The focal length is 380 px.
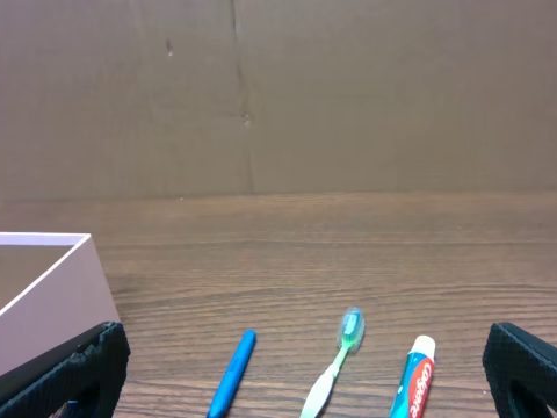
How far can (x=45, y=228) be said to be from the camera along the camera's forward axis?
0.587m

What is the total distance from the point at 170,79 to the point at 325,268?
1.211 ft

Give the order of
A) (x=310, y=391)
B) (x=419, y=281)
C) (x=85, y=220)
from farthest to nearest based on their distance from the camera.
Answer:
(x=85, y=220)
(x=419, y=281)
(x=310, y=391)

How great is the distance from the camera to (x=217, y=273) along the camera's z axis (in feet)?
1.474

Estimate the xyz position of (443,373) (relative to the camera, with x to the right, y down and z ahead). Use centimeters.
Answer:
(13.5, 13.4, 29.7)

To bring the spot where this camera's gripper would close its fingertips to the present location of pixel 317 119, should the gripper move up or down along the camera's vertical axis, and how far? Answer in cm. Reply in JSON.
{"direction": "up", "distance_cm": 17.4}

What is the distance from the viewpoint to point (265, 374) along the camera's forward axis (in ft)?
1.026

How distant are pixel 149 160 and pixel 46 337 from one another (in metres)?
0.390

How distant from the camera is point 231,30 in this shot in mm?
537

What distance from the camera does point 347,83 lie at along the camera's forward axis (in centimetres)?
55.3

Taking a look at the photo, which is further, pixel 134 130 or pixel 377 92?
pixel 134 130

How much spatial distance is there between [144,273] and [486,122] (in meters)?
0.533

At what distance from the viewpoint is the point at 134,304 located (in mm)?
408

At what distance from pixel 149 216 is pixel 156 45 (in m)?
0.254

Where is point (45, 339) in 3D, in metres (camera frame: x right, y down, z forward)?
(-0.176, 0.099, 0.294)

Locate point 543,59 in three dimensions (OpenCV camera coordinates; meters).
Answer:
(0.380, -0.214, 0.511)

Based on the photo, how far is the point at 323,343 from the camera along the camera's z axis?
0.338 meters

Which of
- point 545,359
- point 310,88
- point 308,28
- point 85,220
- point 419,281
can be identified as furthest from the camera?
point 85,220

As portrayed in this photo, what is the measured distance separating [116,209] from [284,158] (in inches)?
11.34

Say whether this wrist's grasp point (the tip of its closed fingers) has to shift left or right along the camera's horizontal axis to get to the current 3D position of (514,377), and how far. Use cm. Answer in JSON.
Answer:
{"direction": "right", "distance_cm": 4.6}

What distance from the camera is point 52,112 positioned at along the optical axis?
0.616m

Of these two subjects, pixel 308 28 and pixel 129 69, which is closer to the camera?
pixel 308 28

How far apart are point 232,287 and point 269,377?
0.130 meters

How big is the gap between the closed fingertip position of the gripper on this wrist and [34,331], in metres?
0.271

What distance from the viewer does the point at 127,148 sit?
633mm

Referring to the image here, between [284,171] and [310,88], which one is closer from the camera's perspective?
[310,88]

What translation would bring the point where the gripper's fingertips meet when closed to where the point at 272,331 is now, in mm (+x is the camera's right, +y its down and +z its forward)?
(-11, 81, 261)
